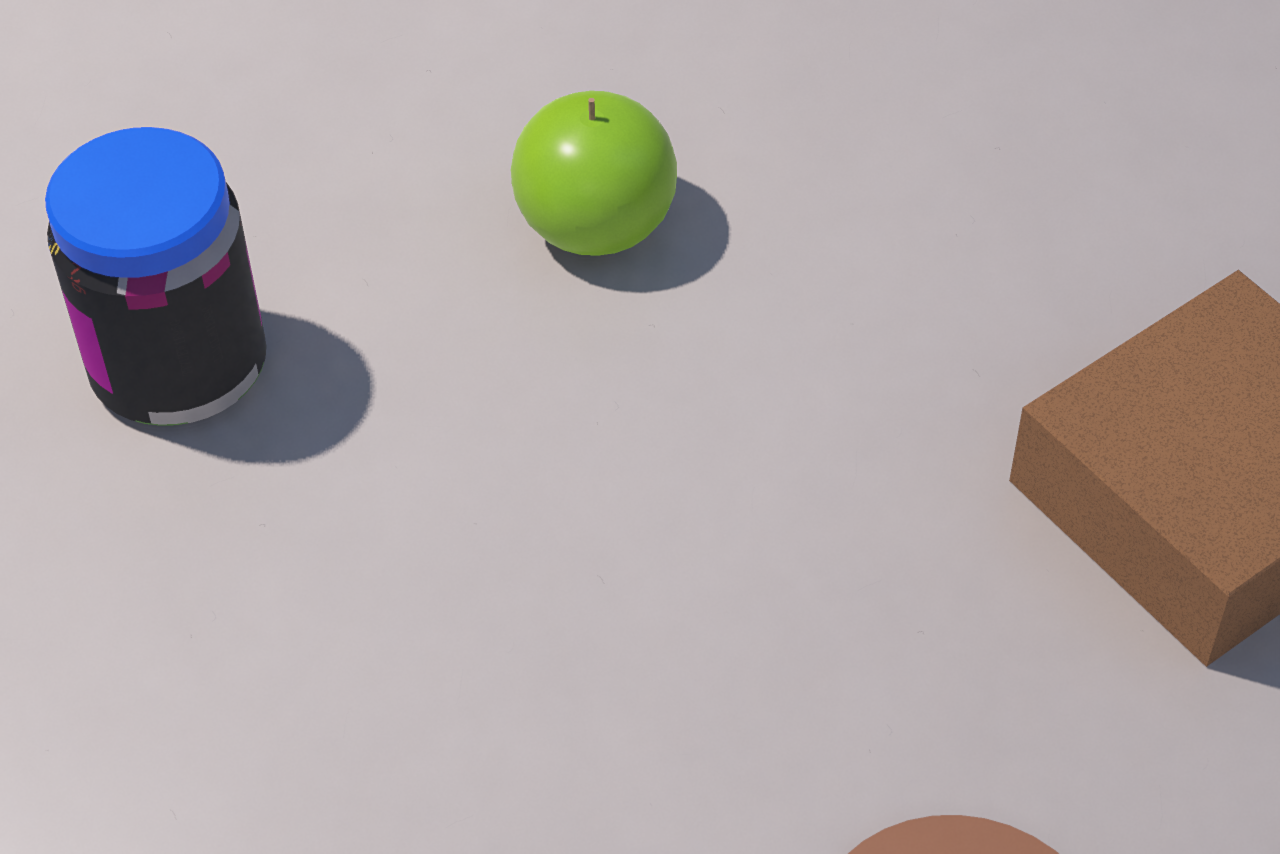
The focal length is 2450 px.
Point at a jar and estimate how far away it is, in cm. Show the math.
Location: (155, 275)
Edge pixels: (115, 131), (200, 419)
Size in the image = √((200 − 115)² + (419 − 131)²) = 300 px
True size ≈ 11.7 cm
Distance from the camera = focal length × true size / size in the image = 2450 × 11.7 / 300 = 95.5 cm
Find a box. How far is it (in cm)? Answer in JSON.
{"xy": [1173, 465], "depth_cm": 88.6}
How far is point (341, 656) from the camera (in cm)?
89.5
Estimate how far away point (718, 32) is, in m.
1.097
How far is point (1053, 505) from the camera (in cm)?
92.1
